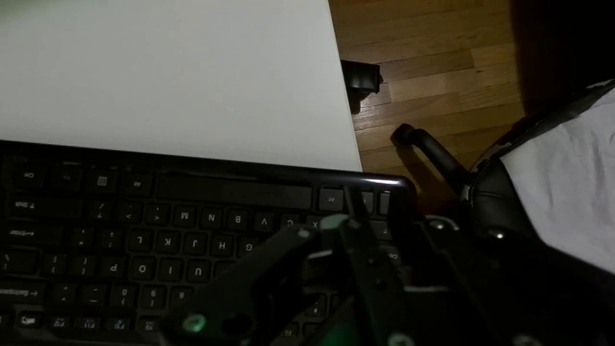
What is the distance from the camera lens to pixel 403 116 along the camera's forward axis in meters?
1.079

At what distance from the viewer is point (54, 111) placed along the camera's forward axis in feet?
0.876

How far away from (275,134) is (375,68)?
73.3 centimetres

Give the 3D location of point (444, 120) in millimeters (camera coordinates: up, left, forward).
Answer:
(165, -413, 1090)

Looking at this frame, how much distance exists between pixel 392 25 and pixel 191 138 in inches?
38.47

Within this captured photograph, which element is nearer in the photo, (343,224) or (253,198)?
(343,224)

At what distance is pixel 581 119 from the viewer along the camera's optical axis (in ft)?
1.996

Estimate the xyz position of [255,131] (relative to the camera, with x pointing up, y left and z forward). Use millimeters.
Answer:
(34, 44, 283)

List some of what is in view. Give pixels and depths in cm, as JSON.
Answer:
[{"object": "black keyboard", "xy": [144, 200], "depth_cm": 25.5}]

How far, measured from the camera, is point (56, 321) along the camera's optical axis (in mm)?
238

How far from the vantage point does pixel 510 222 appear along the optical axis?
590 millimetres

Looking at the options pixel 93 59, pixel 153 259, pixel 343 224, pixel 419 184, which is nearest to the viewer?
pixel 343 224

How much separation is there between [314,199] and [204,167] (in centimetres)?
8.6

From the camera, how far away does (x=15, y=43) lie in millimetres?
267

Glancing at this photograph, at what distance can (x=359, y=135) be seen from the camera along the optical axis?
1.068 metres

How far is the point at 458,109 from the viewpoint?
109.6 cm

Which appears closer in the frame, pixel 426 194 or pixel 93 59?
pixel 93 59

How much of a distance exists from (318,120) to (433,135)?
2.891ft
